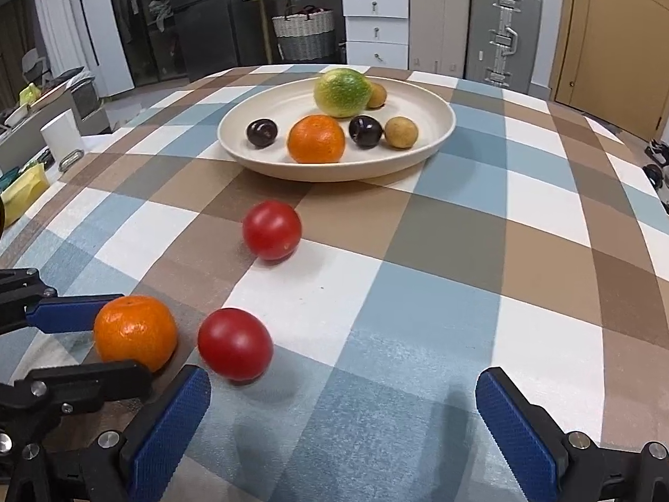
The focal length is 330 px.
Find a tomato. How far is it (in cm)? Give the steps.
Pixel: (272, 224)
Edges: (252, 251), (293, 209)
Size in pixels = √((293 - 252)² + (251 - 209)²) = 59 px
True size ≈ 3.0 cm
Distance from the camera = focal length · true size / size in pixels = 330 · 3.0 / 59 = 16.8 cm
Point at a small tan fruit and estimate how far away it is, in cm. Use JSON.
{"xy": [402, 133], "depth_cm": 22.4}
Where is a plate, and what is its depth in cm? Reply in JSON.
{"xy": [290, 102], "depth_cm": 29.9}
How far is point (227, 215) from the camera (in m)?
0.206
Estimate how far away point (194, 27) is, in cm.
150.7
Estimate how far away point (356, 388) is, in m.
0.130
